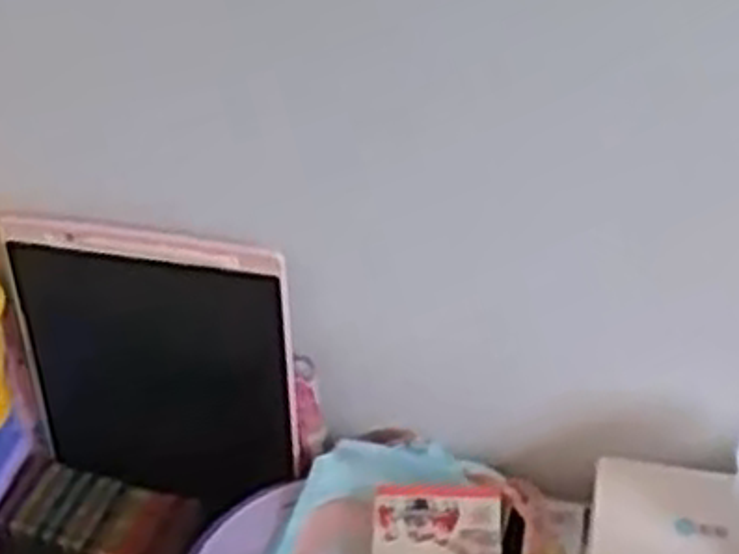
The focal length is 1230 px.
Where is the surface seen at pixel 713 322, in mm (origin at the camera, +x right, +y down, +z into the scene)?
(220, 30, 772)

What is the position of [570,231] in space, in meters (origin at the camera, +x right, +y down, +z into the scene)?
(0.121, -0.027, 0.732)

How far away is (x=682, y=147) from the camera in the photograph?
67.5 cm

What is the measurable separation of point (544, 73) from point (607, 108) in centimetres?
4.9

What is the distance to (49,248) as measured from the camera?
0.845 meters

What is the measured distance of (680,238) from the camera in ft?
2.385

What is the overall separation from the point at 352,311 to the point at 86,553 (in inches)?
11.00

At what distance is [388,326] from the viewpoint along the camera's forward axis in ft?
2.674

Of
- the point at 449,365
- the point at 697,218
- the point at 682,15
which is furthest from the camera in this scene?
the point at 449,365

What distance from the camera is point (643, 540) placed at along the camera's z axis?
77.6 centimetres

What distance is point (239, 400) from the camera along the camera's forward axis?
3.299ft

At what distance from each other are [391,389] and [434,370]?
3.7 cm

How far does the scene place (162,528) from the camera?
0.919 meters

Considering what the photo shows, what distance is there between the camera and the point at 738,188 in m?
0.698

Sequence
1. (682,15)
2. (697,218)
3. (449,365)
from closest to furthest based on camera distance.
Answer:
(682,15) → (697,218) → (449,365)

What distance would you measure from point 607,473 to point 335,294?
0.710 feet

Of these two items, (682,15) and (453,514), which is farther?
(453,514)

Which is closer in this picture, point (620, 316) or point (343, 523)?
point (620, 316)

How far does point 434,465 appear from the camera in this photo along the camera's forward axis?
0.884m

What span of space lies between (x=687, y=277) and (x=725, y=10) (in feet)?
0.678

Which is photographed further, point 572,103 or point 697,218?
point 697,218

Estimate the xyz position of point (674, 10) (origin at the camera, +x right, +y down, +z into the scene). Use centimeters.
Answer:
(15.1, -13.2, 58.7)

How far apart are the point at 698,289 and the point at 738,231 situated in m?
0.051
